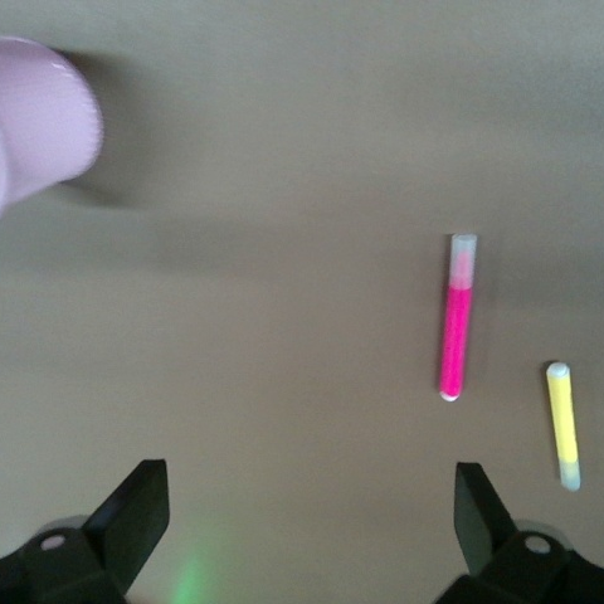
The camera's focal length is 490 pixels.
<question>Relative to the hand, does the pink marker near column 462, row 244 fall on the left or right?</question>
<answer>Right, I think.</answer>
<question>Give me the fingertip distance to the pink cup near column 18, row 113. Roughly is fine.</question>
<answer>The pink cup near column 18, row 113 is 0.22 metres away.</answer>
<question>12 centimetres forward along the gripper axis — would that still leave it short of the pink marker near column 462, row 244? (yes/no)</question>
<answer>yes</answer>
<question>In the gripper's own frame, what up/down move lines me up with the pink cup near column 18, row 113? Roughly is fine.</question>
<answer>You'd move 0.15 metres up.</answer>
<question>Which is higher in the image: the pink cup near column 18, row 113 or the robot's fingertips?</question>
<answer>The pink cup near column 18, row 113 is higher in the image.</answer>
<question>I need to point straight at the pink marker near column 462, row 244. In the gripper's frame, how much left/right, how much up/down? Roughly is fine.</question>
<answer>Shift 0.09 metres right and 0.09 metres up.</answer>
